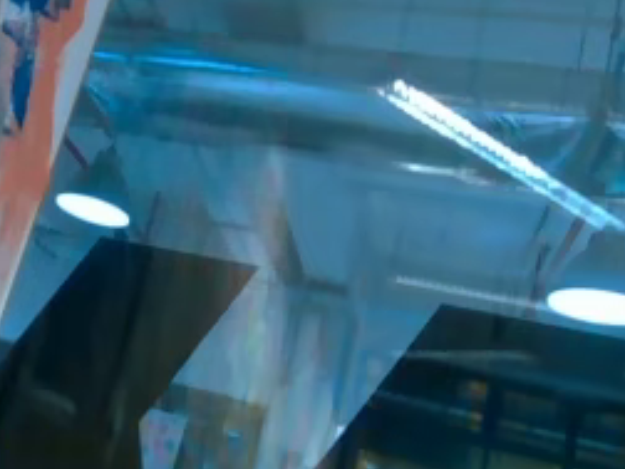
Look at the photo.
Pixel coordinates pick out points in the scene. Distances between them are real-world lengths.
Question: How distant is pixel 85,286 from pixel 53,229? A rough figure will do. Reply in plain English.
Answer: Estimated: 92 millimeters.

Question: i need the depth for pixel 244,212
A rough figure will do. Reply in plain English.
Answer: Somewhere near 980 millimeters.

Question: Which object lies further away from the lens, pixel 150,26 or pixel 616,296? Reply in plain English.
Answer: Pixel 150,26 is more distant.

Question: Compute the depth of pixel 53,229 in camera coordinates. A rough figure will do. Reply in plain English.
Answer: Looks like 993 millimeters.

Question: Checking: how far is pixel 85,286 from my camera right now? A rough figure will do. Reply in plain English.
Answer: Around 965 millimeters.

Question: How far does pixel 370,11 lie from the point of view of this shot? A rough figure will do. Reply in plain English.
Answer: I'd say 1066 millimeters.

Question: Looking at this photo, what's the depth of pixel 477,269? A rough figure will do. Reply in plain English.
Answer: Depth: 937 millimeters.

